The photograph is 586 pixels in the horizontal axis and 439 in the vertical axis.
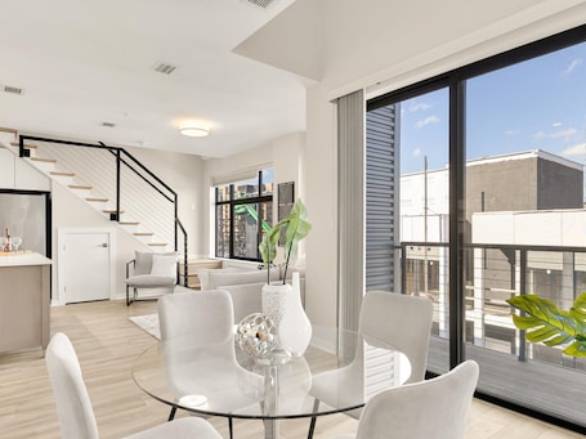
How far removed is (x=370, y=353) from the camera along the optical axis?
1.93 metres

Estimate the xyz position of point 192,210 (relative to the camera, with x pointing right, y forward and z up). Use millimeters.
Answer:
(-2139, 8297, 187)

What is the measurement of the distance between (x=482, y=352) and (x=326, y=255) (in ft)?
5.52

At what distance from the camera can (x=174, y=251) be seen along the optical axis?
741cm

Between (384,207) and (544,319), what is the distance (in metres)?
2.08

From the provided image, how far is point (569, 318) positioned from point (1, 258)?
4657 mm

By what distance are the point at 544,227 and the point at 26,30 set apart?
13.7ft

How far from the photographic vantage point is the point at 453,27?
9.42 feet

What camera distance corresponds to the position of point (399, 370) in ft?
5.57

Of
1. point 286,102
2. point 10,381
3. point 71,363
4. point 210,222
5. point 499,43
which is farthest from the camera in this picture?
point 210,222

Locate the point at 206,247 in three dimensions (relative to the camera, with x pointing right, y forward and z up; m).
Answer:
(-1.83, 8.27, -0.61)

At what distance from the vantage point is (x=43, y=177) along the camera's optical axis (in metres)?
6.40

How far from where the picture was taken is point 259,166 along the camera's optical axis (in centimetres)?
705

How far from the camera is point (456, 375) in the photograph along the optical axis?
0.92m

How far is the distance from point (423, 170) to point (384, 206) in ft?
1.66

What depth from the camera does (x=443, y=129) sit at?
10.9 feet

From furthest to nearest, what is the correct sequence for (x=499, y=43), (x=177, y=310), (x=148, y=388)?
(x=499, y=43) → (x=177, y=310) → (x=148, y=388)

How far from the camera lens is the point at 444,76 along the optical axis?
3.07 meters

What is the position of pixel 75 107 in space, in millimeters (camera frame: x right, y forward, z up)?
(-2783, 4997, 1428)

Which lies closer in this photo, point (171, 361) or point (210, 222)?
point (171, 361)

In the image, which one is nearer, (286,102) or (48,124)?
(286,102)

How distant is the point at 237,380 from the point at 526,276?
2479mm

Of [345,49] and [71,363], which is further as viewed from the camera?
[345,49]
